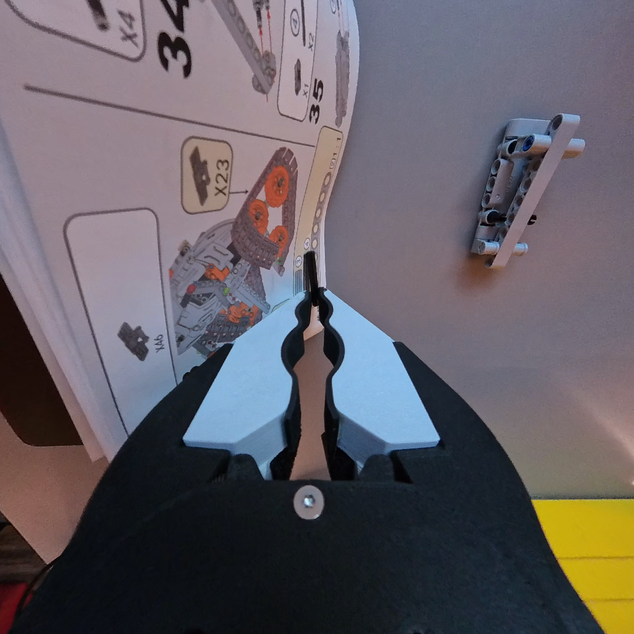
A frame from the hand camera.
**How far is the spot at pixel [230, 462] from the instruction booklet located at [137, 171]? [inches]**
2.6 inches

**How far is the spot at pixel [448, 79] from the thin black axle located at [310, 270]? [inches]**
4.4 inches

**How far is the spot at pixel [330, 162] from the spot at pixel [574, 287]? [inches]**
6.9 inches

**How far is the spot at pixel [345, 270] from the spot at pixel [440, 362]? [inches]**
3.9 inches

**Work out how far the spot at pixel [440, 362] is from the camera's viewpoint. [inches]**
7.7 inches

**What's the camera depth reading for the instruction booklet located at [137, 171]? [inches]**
2.2 inches

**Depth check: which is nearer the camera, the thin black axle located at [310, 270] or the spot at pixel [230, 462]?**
The spot at pixel [230, 462]

